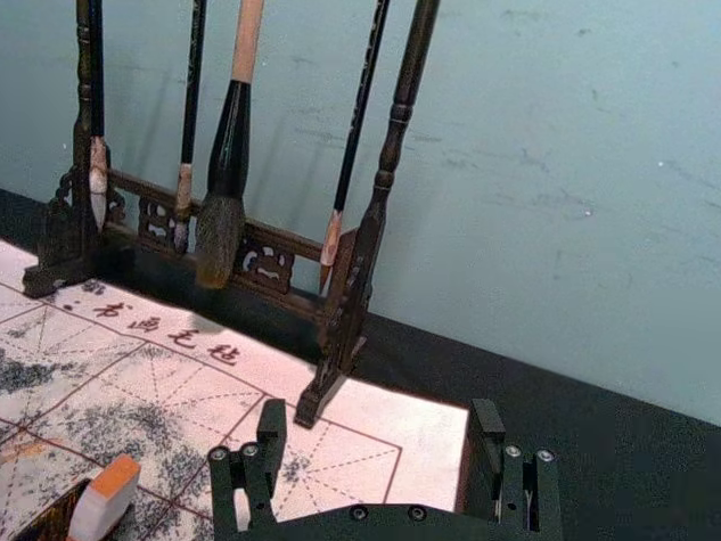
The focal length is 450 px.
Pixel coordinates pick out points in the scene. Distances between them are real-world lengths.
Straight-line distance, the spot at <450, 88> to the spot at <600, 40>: 11.5 cm.
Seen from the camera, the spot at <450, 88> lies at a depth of 37.5 cm.
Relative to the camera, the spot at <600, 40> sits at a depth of 33.7 cm.
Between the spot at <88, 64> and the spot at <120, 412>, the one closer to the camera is the spot at <120, 412>.
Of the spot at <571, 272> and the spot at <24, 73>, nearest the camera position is the spot at <571, 272>.
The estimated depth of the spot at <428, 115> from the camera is 38.7 cm.
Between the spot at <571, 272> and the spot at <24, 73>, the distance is 60.3 cm.
